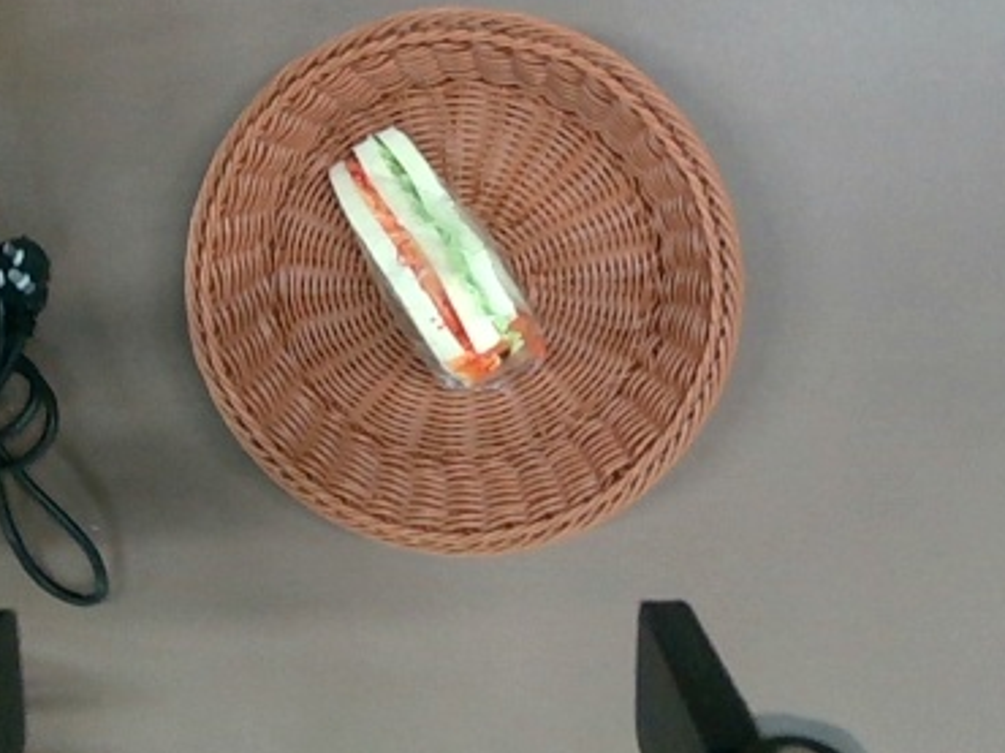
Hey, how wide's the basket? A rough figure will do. 29 cm
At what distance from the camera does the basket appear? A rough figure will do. 59 cm
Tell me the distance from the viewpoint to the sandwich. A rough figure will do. 51 cm
